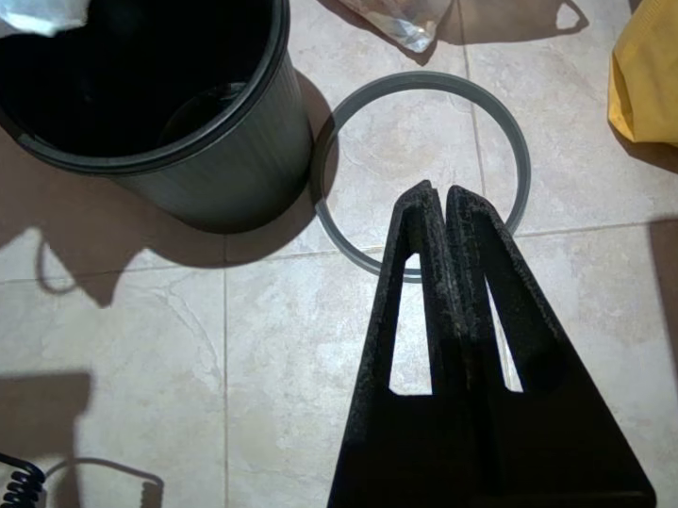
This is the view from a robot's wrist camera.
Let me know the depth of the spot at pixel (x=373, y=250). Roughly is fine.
0.69 m
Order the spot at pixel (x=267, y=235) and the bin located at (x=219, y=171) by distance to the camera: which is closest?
the bin located at (x=219, y=171)
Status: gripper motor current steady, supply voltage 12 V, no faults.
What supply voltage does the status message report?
12 V
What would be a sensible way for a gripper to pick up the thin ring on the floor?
Close the fingers across one section of its rim, with one finger inside the ring and one outside, then lift gently.
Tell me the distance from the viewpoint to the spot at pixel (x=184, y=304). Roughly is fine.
0.71 m
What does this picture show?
A black two-fingered gripper points down at a light tiled floor with a grey ring, a dark open bin, a clear plastic bag and part of something yellow around it.
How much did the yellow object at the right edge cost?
The photo can't show its price, so I can't tell.
